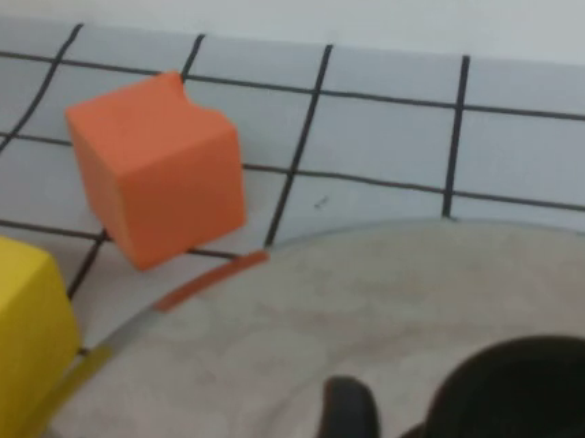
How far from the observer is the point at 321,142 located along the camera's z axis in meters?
0.266

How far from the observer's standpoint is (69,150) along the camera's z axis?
26.6 cm

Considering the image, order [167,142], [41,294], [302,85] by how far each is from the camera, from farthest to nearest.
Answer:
[302,85], [167,142], [41,294]

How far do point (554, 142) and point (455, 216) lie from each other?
1.95 inches

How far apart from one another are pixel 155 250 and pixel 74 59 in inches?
4.39

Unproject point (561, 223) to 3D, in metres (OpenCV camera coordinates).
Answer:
(0.077, 0.001, 0.240)

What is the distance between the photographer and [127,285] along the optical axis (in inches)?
8.70

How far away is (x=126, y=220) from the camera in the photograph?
21.6cm

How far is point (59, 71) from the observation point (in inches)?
11.72

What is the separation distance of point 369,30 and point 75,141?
122 millimetres

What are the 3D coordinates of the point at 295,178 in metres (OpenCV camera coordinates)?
(0.001, -0.013, 0.254)

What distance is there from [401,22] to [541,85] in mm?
53

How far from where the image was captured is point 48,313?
186mm

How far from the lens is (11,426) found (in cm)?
18.4

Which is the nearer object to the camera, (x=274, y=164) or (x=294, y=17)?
(x=274, y=164)

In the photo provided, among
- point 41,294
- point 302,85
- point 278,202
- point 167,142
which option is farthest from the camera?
point 302,85

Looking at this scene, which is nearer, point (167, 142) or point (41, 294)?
point (41, 294)

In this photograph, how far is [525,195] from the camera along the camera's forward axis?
249mm

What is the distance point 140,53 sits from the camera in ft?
1.000

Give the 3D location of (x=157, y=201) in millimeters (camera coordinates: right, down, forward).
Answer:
(-35, -5, 216)

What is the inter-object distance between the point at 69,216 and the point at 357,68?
11.6 centimetres

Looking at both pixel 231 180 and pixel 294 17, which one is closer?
pixel 231 180

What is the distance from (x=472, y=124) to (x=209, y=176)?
0.098 meters
